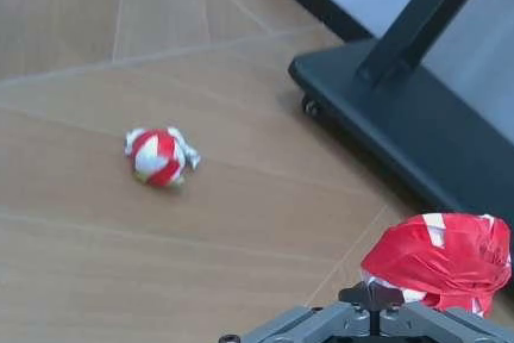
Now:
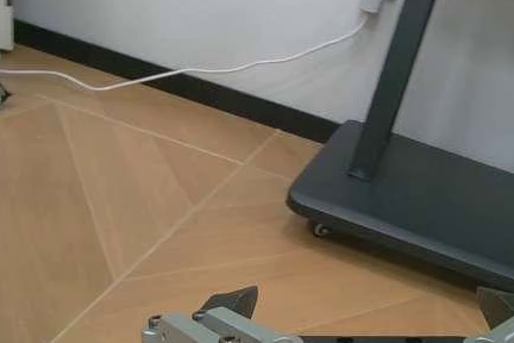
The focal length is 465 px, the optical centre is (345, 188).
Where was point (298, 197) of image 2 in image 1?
[301, 69]
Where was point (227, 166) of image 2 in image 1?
[258, 28]
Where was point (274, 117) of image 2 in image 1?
[322, 10]
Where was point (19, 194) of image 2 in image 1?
out of view
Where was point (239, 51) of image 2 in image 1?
out of view
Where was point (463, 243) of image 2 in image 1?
[427, 166]
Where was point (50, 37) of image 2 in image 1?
out of view
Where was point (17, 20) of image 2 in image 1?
out of view
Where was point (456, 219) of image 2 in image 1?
[434, 148]
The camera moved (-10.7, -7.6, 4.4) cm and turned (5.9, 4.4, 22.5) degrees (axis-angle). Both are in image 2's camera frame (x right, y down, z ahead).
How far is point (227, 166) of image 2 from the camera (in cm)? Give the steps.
Match in image 1: (258, 28)
Lens distortion: small
Corrected for the turn = (258, 28) rotated by (-5.9, -4.4, -22.5) degrees = (178, 128)
Parallax in x = 178 - 227 = -49 px
Pixels from centre = 178 - 345 = -167 px
Depth = (focal length · move right - pixels from centre · move ahead) / parallax = (465 · (-10.7) - (-167) · 4.4) / (-49) = (-4975.5 - (-734.8)) / (-49) = -4240.7 / (-49) = 86.5 cm
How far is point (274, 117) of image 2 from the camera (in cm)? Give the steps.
Match in image 1: (322, 10)
Lens distortion: small
Corrected for the turn = (322, 10) rotated by (-5.9, -4.4, -22.5) degrees = (232, 89)
Parallax in x = 232 - 274 = -42 px
Pixels from centre = 232 - 345 = -113 px
Depth = (focal length · move right - pixels from centre · move ahead) / parallax = (465 · (-10.7) - (-113) · 4.4) / (-42) = (-4975.5 - (-497.2)) / (-42) = -4478.3 / (-42) = 106.6 cm
